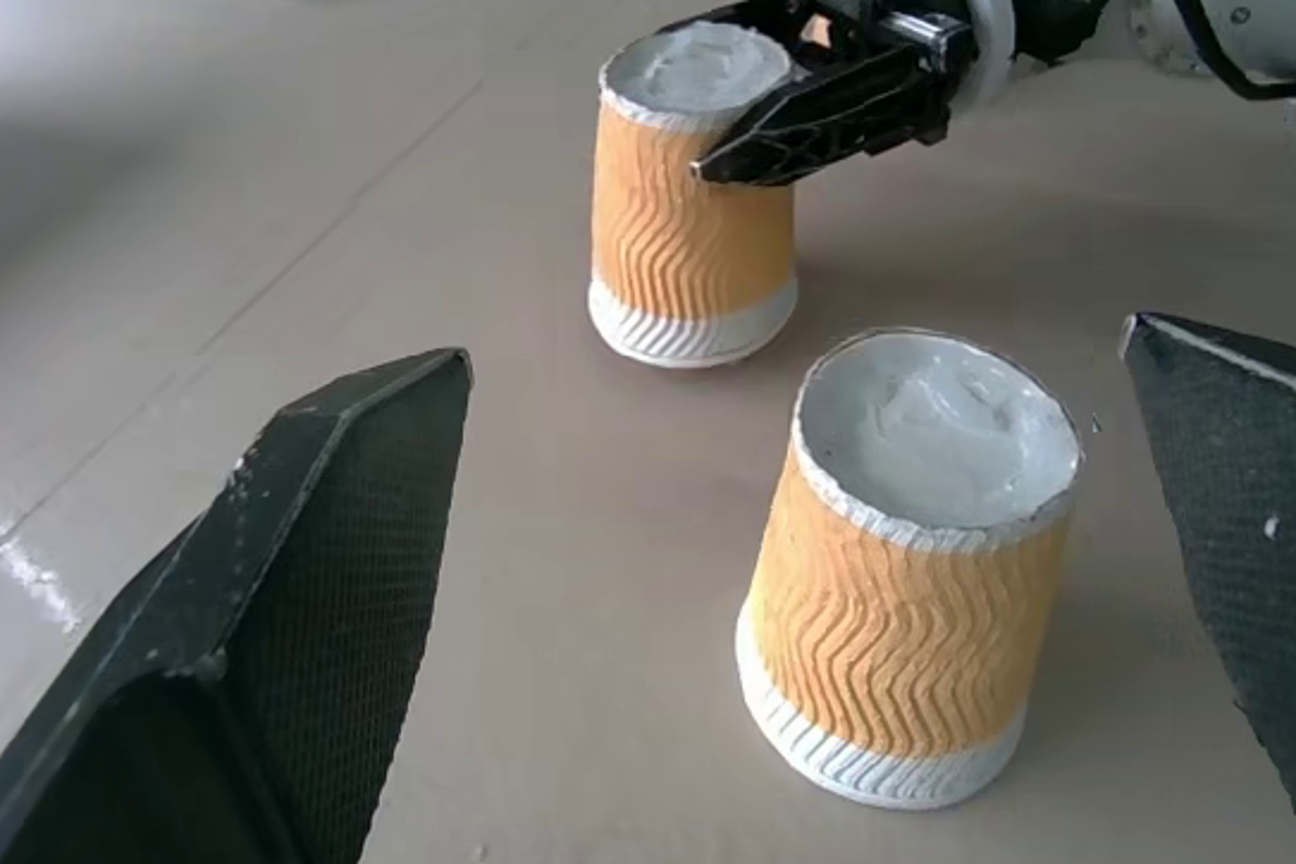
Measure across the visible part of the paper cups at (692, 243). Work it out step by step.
True size ~ 10.4 cm
Endpoints: (692, 25), (692, 368)
Size in pixels = 368 - 25 = 343 px
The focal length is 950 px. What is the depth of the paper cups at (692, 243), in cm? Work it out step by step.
Depth = focal length * true size / size in pixels = 950 * 10.4 / 343 = 28.8 cm
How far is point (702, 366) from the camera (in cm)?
30.3
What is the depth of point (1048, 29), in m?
0.302
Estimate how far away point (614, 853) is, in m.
0.198
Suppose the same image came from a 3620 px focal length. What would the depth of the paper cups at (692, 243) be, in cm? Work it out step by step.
Depth = focal length * true size / size in pixels = 3620 * 10.4 / 343 = 109.8 cm
